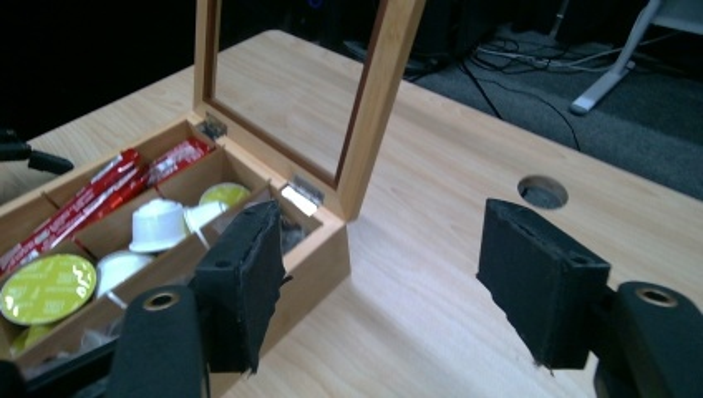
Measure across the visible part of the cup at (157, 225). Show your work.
Physical span ≈ 3.9 cm
Edges: (133, 225), (184, 225)
Span in the image = 184 - 133 = 51 px
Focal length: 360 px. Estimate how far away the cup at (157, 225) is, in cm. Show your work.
Distance = focal length × physical span / span in the image = 360 × 3.9 / 51 = 27.5 cm
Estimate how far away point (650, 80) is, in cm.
159.8
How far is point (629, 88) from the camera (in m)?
1.570
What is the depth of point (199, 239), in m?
0.276
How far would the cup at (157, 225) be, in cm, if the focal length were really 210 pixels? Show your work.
Distance = focal length × physical span / span in the image = 210 × 3.9 / 51 = 16.1 cm
